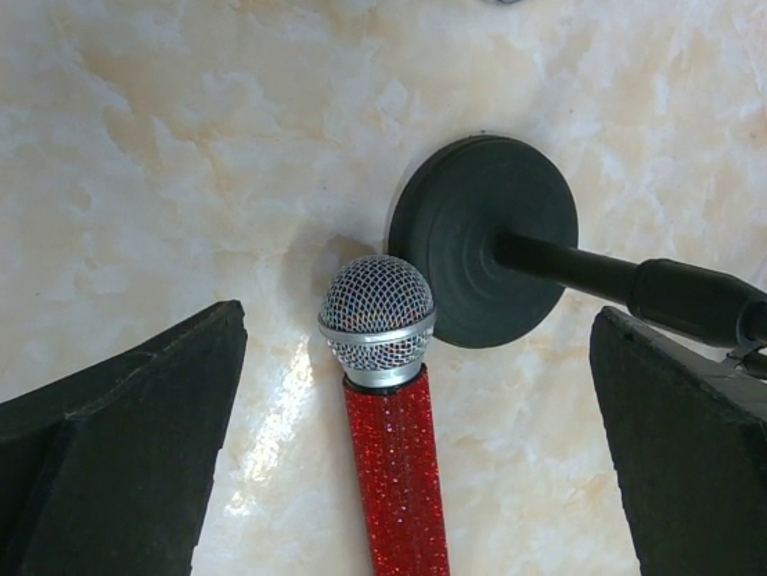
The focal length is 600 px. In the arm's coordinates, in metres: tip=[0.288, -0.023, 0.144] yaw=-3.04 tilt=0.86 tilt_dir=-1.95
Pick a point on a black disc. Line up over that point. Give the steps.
Black disc: pixel (489, 189)
Spot straight below the gripper: (269, 252)
Gap right in the image ≈ 0.103 m
Gap up in the image ≈ 0.028 m
Image right, in the arm's axes = (cos(yaw), sin(yaw)) = (cos(-3.04), sin(-3.04)) = (-0.995, -0.101)
Image up, in the arm's axes = (-sin(yaw), cos(yaw)) = (0.101, -0.995)
Move = gap right × image right + gap up × image up = 0.103 × (-0.995, -0.101) + 0.028 × (0.101, -0.995) = (-0.100, -0.038) m
New position = tip + move = (0.288, -0.023) + (-0.100, -0.038) = (0.188, -0.061) m
Length of the move = √((-0.100)² + (-0.038)²) = 0.107 m
Already lined up (within 0.02 m)? 0.107 ≥ 0.02, so no
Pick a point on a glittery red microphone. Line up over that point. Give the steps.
Glittery red microphone: pixel (378, 299)
Spot straight below the gripper: (269, 252)
Gap right in the image ≈ 0.032 m
Gap up in the image ≈ -0.015 m
Image right, in the arm's axes = (cos(yaw), sin(yaw)) = (cos(-3.04), sin(-3.04)) = (-0.995, -0.101)
Image up, in the arm's axes = (-sin(yaw), cos(yaw)) = (0.101, -0.995)
Move = gap right × image right + gap up × image up = 0.032 × (-0.995, -0.101) + (-0.015) × (0.101, -0.995) = (-0.033, 0.012) m
New position = tip + move = (0.288, -0.023) + (-0.033, 0.012) = (0.255, -0.011) m
Length of the move = √((-0.033)² + 0.012²) = 0.035 m
Already lined up (within 0.02 m)? 0.035 ≥ 0.02, so no
